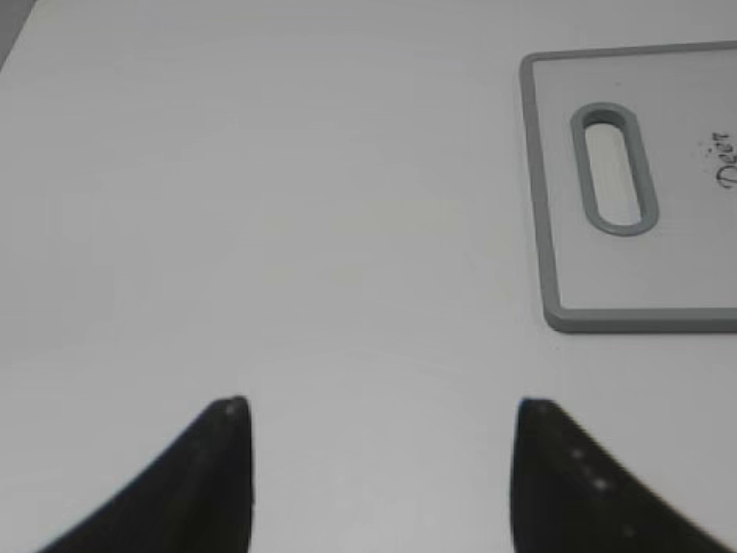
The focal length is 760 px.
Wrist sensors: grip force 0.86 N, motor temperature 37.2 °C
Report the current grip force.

0.86 N

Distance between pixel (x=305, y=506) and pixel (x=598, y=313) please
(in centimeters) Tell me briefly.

Around 17.4 cm.

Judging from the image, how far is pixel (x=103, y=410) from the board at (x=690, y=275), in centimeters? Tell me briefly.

Close to 31.2 cm.

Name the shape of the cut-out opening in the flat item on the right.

Elongated oval with rounded ends

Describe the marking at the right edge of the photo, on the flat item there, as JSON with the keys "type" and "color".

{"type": "handwriting", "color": "black"}

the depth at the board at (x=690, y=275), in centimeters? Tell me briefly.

About 40.0 cm.

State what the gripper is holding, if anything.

Nothing

